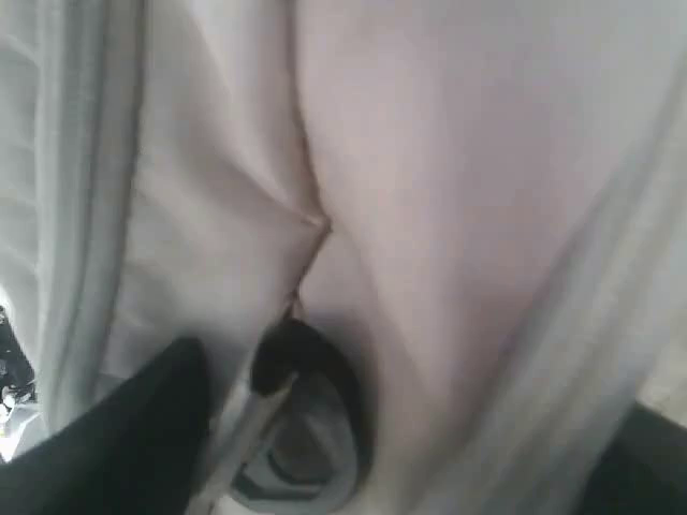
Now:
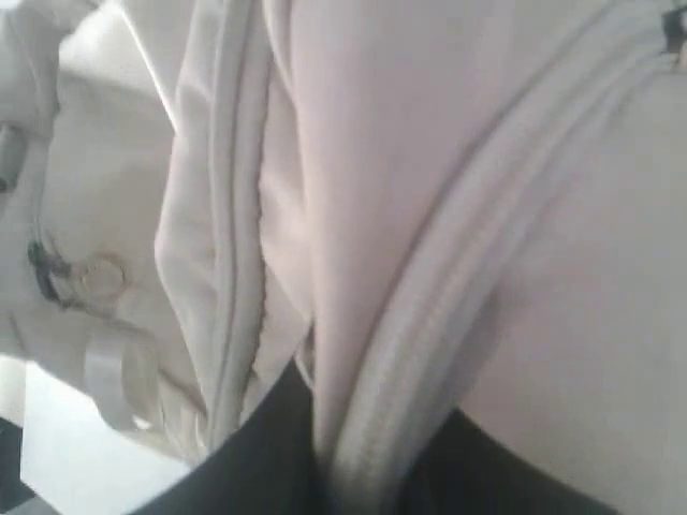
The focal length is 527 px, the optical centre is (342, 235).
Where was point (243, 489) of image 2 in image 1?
on the gripper
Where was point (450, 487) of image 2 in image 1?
on the gripper
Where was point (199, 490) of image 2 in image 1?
on the gripper
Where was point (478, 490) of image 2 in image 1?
on the gripper
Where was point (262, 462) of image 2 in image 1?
on the gripper
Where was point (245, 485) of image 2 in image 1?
on the gripper
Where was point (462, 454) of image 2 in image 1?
on the gripper
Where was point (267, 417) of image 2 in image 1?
on the gripper
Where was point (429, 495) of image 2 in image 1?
on the gripper
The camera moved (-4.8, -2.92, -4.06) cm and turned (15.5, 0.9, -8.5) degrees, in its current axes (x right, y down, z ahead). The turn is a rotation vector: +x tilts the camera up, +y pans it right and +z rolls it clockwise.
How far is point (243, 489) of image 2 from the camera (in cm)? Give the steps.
Match in image 1: it moves with the camera, so can't triangulate
Depth by eye ≈ 6.4 cm
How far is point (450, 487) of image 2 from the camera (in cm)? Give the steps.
Match in image 1: it moves with the camera, so can't triangulate
Depth by eye ≈ 6.3 cm
